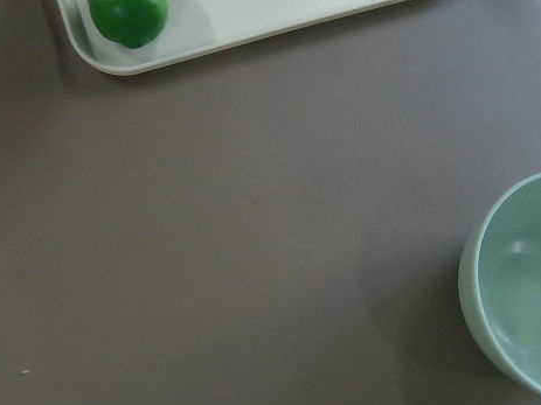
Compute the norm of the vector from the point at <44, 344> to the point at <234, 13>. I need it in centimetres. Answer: 27.0
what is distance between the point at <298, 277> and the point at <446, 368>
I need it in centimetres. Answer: 11.5
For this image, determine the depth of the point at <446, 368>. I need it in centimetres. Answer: 36.0
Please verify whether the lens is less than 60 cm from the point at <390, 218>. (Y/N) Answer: Y
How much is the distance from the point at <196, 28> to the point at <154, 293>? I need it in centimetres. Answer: 19.7
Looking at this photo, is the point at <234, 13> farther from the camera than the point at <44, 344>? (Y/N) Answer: Y
